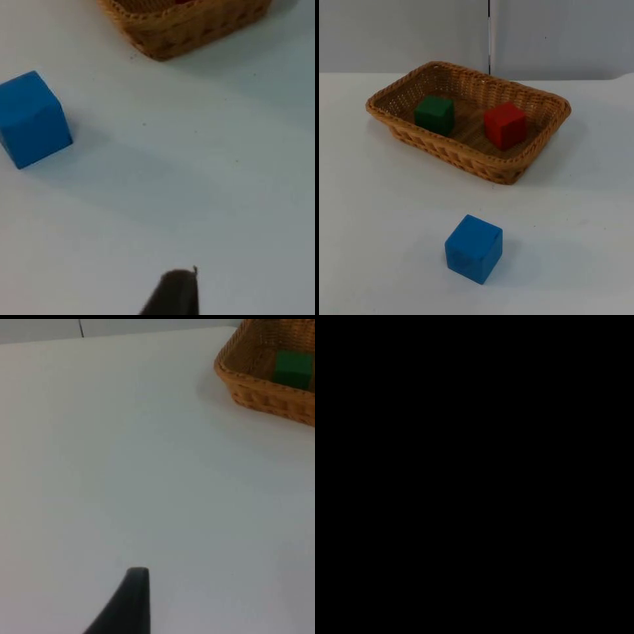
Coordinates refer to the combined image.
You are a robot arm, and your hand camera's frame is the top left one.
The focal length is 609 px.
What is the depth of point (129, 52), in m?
0.594
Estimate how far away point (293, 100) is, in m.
0.546
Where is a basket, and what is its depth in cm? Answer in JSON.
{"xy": [204, 18], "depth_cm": 55.8}
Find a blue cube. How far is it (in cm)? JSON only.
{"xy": [24, 118], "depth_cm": 47.3}
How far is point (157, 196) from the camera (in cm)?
48.0
